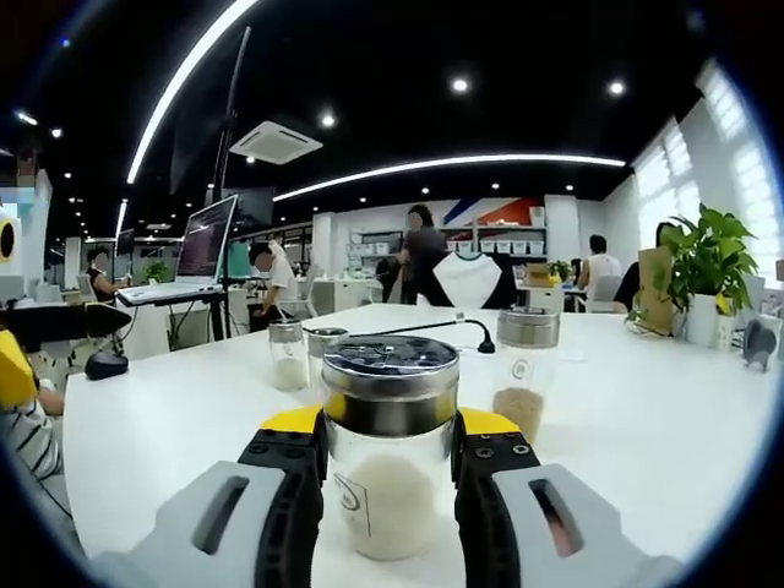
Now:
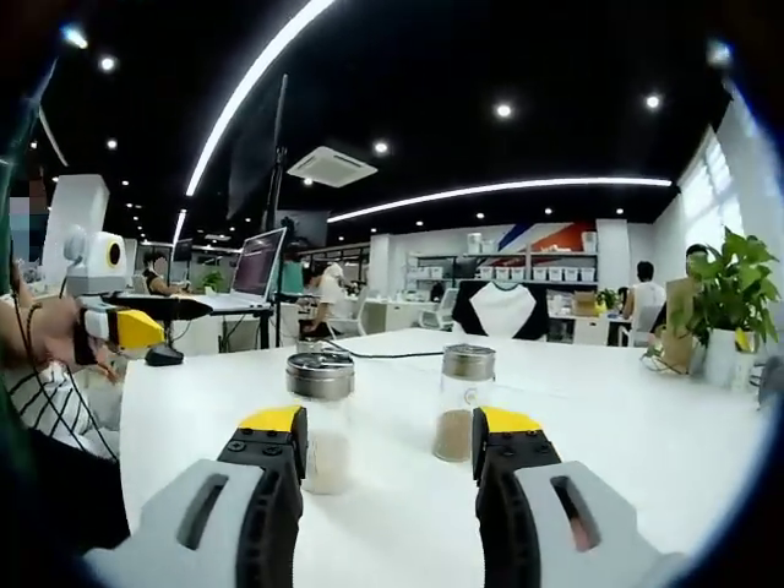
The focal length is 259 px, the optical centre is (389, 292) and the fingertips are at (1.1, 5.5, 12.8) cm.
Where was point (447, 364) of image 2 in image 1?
[502, 331]
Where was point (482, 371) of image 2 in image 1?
[550, 337]
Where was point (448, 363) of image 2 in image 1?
[504, 330]
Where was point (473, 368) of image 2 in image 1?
[541, 332]
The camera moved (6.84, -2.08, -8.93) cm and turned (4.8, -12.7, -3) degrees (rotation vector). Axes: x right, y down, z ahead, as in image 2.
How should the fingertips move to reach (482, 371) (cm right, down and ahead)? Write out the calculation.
Match in image 1: (550, 337)
Lens distortion: too large to triangulate
Depth by eye ≈ 22.3 cm
Right of the camera ≈ 8.7 cm
Down from the camera ≈ 7.4 cm
Offset = (right, down, depth) − fingertips = (8.7, 7.4, 22.3) − (1.1, 5.5, 12.8) = (7.6, 1.9, 9.5) cm
Between the fingers? no
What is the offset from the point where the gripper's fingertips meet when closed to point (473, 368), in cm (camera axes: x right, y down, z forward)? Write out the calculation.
Match in image 1: (541, 332)
Lens distortion: too large to triangulate
Depth by eye ≈ 22.5 cm
Right of the camera ≈ 7.8 cm
Down from the camera ≈ 7.0 cm
Offset = (right, down, depth) − fingertips = (7.8, 7.0, 22.5) − (1.1, 5.5, 12.8) = (6.7, 1.5, 9.7) cm
Between the fingers? no
